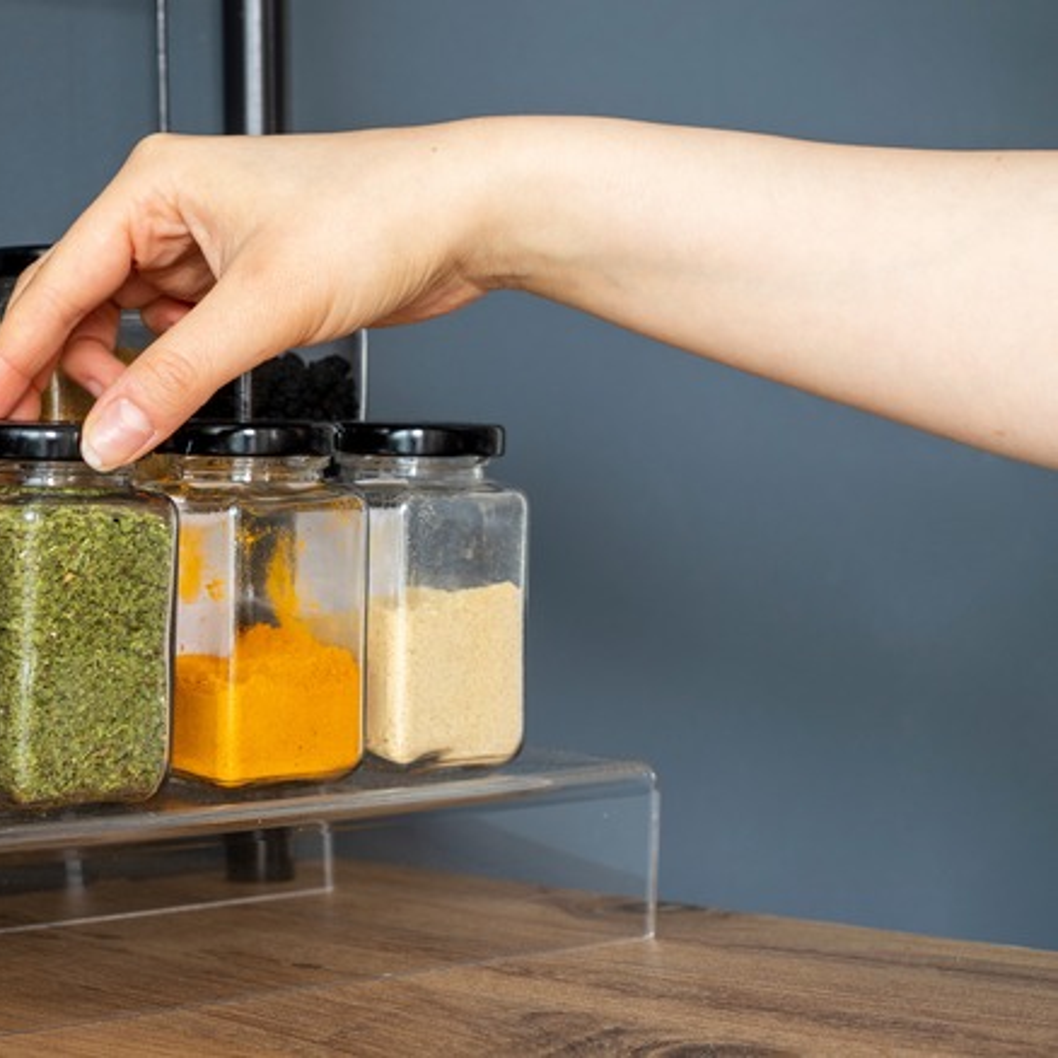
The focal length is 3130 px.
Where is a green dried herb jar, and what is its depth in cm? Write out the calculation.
Location: (64, 621)
Endpoints: (44, 423), (83, 800)
Apparent size = √((83 - 44)² + (800 - 423)²) = 379 px
Real size ≈ 9.1 cm
Depth = focal length · real size / apparent size = 3130 · 9.1 / 379 = 75.2 cm
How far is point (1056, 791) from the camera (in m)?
0.923
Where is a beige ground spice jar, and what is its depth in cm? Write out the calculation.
Location: (440, 593)
Endpoints: (426, 423), (452, 764)
Apparent size = √((452 - 426)² + (764 - 423)²) = 342 px
Real size ≈ 9.2 cm
Depth = focal length · real size / apparent size = 3130 · 9.2 / 342 = 84.2 cm
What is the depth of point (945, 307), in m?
0.720
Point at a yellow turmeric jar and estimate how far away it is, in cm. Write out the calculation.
Location: (264, 607)
Endpoints: (254, 423), (274, 781)
Apparent size = √((274 - 254)² + (781 - 423)²) = 359 px
Real size ≈ 9.1 cm
Depth = focal length · real size / apparent size = 3130 · 9.1 / 359 = 79.3 cm
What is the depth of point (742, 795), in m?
0.987
